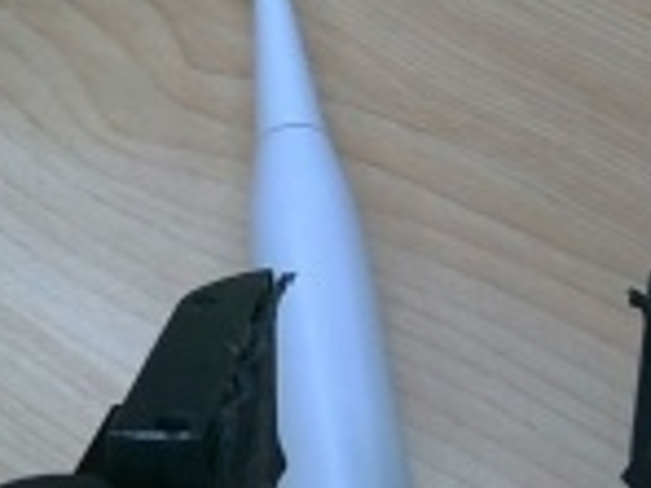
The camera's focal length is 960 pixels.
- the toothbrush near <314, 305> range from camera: 184mm
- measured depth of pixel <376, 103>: 226mm
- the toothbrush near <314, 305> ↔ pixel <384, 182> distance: 43mm
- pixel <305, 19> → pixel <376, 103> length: 31mm
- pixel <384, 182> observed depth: 214mm
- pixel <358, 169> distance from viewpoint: 216mm
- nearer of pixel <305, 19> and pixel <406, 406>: pixel <406, 406>
